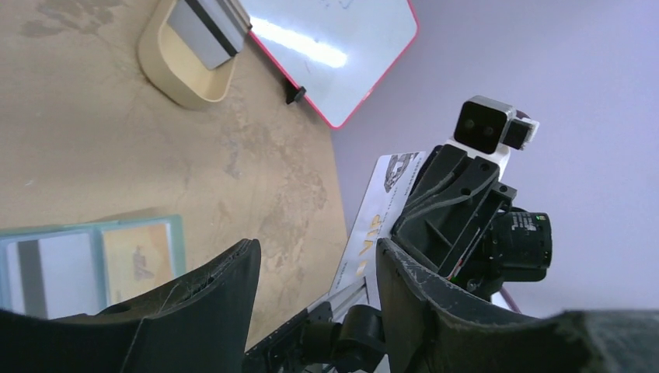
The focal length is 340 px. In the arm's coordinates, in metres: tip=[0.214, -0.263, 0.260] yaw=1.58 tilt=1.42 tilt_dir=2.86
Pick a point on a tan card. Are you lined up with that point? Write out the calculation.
Tan card: at (138, 266)
Spot straight below the gripper: (40, 280)
Error right in the picture: about 0.069 m
Error up in the picture: about 0.021 m
Picture right, in the arm's axes = (cos(yaw), sin(yaw)) = (cos(1.58), sin(1.58)) = (-0.009, 1.000)
Picture up, in the arm's axes = (-sin(yaw), cos(yaw)) = (-1.000, -0.009)
Move = error right * picture right + error up * picture up = 0.069 * (-0.009, 1.000) + 0.021 * (-1.000, -0.009) = (-0.022, 0.069) m
Goal = tip + move = (0.214, -0.263) + (-0.022, 0.069) = (0.192, -0.194) m
Distance to move = sqrt((-0.022)^2 + 0.069^2) = 0.072 m
Lined up (within 0.02 m)? 0.072 >= 0.02, so no
